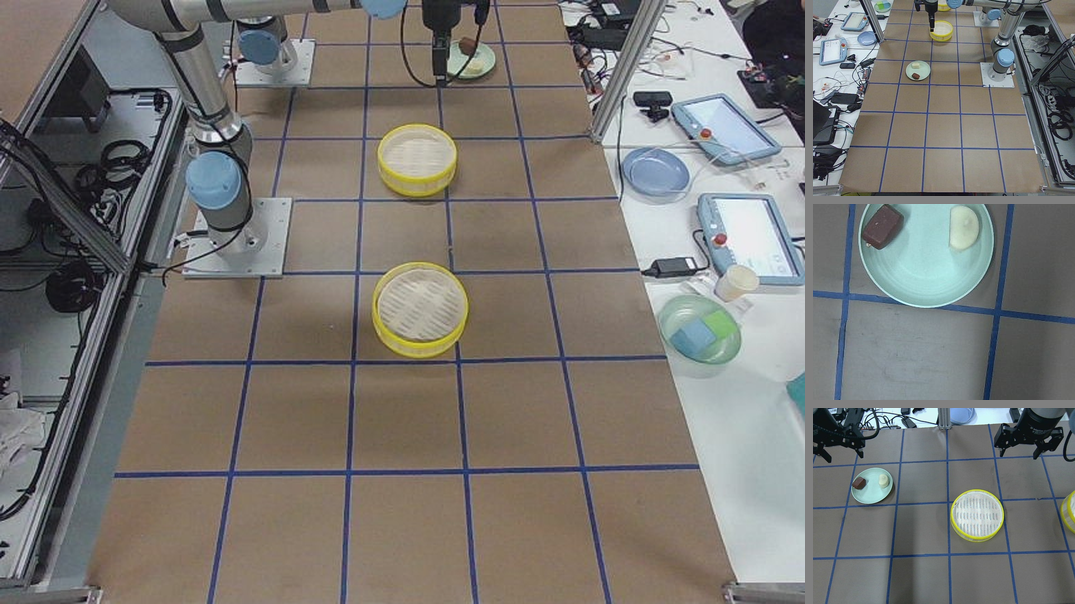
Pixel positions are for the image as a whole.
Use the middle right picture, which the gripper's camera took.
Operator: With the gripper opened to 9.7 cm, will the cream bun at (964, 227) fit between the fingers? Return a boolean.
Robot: true
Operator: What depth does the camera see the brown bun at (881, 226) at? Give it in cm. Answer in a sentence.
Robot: Relative to the camera, the brown bun at (881, 226) sits at a depth of 45.1 cm.
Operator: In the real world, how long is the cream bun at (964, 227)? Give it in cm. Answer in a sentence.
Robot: In the real world, the longest dimension of the cream bun at (964, 227) is about 6.2 cm.
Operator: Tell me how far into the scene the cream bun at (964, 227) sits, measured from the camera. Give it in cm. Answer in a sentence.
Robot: The cream bun at (964, 227) is at a depth of 45.5 cm.
